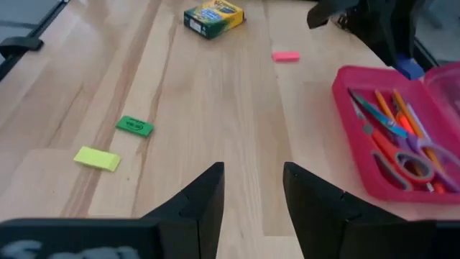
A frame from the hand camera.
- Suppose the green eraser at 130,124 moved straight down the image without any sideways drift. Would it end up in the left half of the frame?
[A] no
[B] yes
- B
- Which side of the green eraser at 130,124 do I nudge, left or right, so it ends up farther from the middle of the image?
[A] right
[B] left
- A
